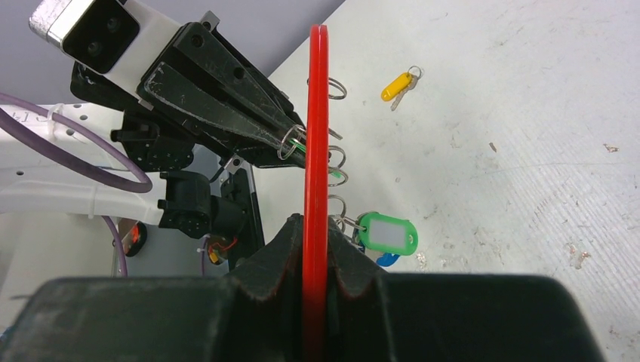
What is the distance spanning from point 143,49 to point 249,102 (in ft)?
0.241

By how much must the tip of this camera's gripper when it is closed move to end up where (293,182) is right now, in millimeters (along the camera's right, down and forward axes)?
(-36, -15, 371)

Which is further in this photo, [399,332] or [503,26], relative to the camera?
[503,26]

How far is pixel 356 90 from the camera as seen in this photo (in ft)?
1.614

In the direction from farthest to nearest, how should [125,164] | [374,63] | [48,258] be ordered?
[48,258] → [374,63] → [125,164]

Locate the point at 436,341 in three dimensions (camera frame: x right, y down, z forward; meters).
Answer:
(0.011, 0.014, 0.029)

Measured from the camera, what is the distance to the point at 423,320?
3.0 centimetres

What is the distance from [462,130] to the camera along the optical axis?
1.199 feet

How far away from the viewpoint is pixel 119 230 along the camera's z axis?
936 millimetres

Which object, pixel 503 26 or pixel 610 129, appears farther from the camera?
pixel 503 26

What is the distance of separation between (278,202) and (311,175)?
0.434m

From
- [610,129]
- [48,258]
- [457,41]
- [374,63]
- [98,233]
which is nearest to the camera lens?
[610,129]

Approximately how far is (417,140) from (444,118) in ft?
0.132

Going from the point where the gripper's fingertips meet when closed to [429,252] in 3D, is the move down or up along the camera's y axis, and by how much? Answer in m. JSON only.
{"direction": "down", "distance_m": 0.058}

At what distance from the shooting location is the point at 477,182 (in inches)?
13.29

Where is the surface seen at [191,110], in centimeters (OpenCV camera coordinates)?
(-8.2, -4.6, 21.2)

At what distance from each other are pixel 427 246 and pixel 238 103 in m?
0.248

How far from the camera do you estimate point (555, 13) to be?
33.6 centimetres

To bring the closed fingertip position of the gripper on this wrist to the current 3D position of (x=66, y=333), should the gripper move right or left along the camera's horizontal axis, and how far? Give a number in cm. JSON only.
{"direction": "left", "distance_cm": 2.0}

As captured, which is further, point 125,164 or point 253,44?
point 253,44

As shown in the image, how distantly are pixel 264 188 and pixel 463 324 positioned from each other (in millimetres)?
546

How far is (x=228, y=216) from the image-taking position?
532mm

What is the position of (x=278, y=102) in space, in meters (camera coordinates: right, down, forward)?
(-0.029, -0.059, 0.250)

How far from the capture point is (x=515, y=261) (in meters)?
0.294

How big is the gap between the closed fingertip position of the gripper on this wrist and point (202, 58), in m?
0.135

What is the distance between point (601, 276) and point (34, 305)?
1.119ft

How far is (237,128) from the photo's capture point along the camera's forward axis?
21.4cm
